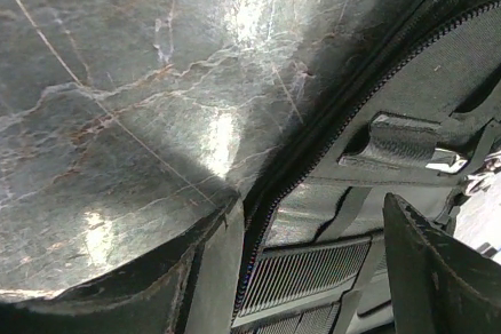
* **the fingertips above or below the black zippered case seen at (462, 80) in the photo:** Below.
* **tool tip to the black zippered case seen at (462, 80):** 7.9 cm.
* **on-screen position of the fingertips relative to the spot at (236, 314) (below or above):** Above.
